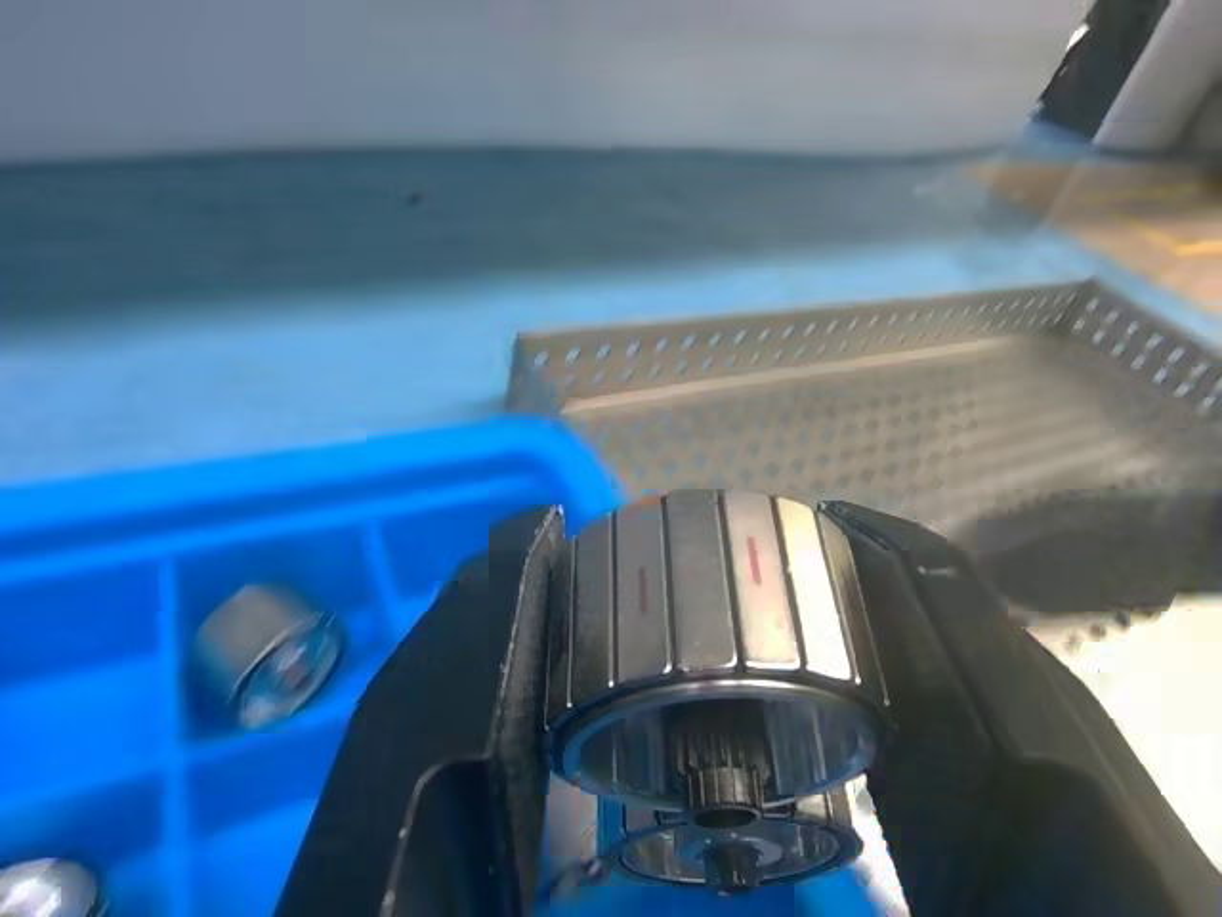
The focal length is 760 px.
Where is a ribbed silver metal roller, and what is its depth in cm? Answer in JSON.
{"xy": [718, 692], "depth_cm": 6.6}
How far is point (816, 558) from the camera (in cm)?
7.6
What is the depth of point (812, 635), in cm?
6.8
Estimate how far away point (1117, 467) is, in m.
0.37
